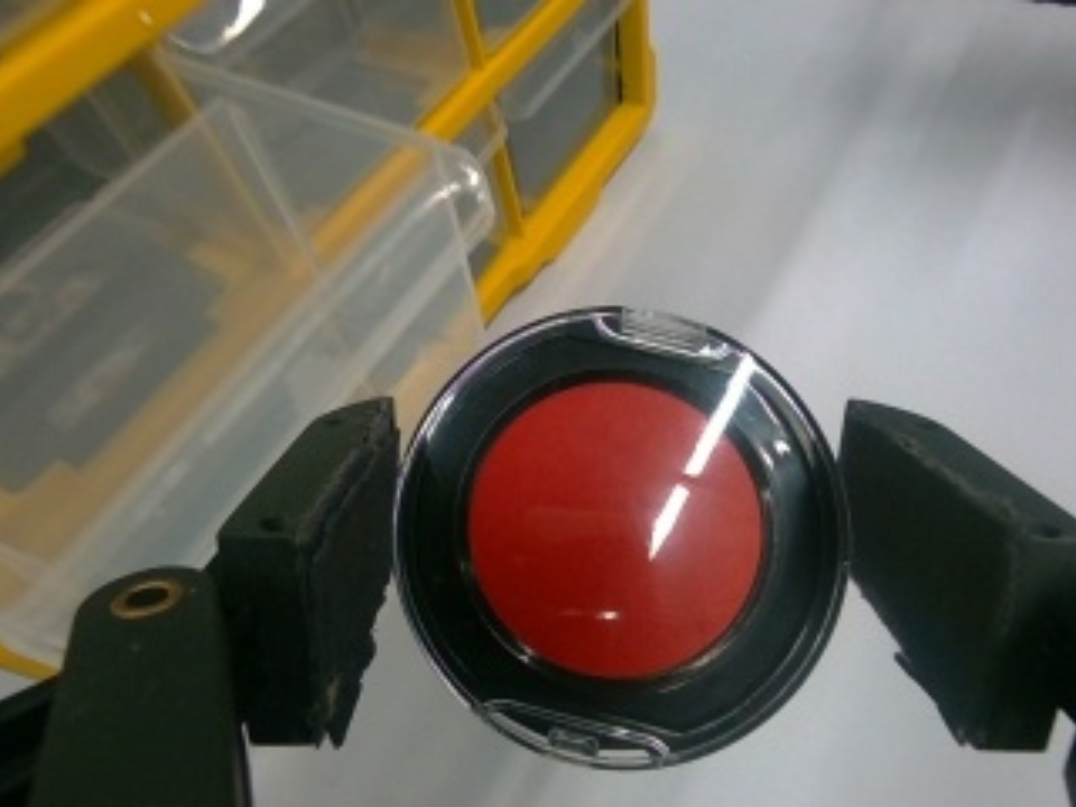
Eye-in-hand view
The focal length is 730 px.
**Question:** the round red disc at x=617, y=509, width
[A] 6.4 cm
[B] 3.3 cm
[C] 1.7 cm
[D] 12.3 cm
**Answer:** [B]

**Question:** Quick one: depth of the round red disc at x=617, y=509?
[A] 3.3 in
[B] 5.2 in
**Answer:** [A]

